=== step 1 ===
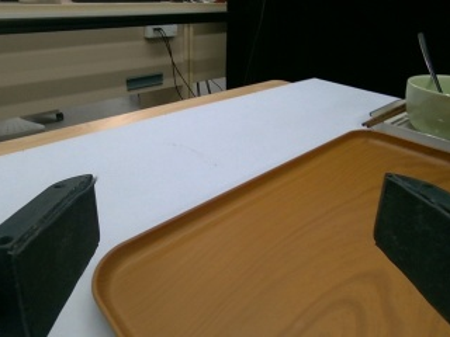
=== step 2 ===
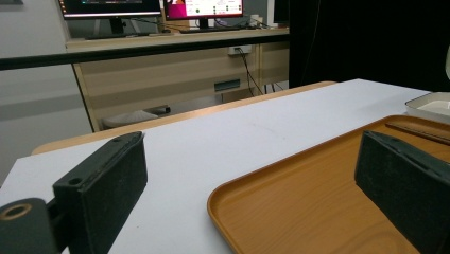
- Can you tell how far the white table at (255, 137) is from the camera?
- Somewhere near 0.363 meters.
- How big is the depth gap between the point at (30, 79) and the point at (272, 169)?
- It's 0.808 meters deeper.
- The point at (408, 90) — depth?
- It's 0.551 meters away.
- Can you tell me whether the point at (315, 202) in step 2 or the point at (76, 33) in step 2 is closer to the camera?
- The point at (315, 202) in step 2.
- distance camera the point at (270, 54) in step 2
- Around 1.693 meters.
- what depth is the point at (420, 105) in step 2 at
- That's 0.440 meters.
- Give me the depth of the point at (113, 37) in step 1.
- 1.309 meters, roughly.
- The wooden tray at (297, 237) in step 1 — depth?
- Depth: 0.237 meters.
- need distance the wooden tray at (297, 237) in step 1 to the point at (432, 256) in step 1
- Roughly 0.162 meters.
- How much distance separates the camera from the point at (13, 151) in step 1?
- It's roughly 0.384 meters from the lens.
